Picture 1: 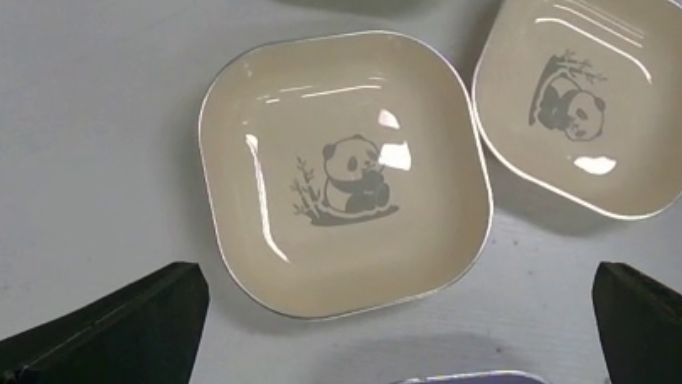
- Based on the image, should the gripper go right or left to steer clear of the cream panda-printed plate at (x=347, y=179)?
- Right.
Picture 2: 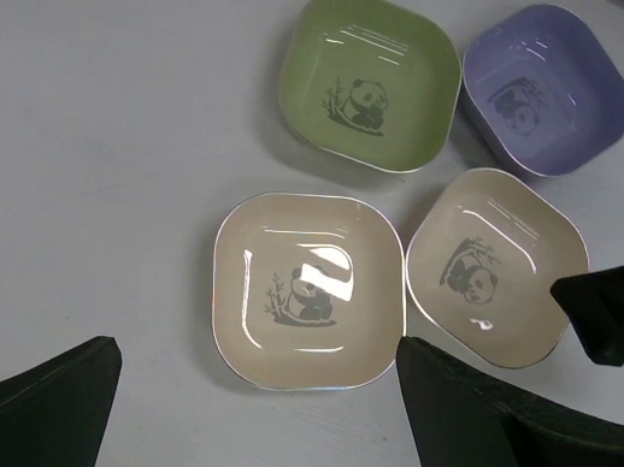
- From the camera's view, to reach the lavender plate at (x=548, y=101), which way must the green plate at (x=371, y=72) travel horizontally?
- Right.
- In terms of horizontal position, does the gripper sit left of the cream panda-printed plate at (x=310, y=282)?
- Yep.
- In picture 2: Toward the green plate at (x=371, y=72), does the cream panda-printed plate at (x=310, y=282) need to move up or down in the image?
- Up.
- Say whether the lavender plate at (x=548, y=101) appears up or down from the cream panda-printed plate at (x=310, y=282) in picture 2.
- Up.
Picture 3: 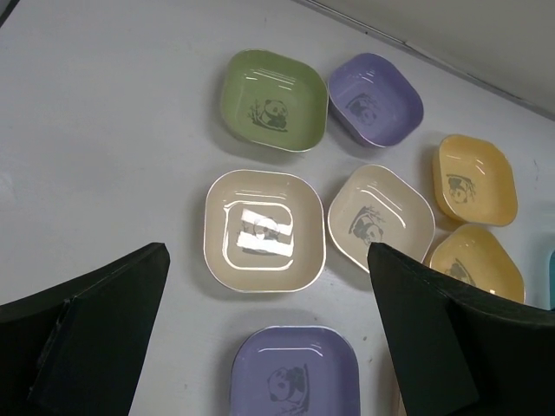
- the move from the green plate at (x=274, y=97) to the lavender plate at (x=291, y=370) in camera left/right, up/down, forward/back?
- Right 21 millimetres, down 343 millimetres, back 97 millimetres.
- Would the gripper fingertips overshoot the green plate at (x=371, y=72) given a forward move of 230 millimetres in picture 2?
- Nope.
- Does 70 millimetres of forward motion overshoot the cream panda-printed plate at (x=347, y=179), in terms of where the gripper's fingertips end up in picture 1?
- Nope.
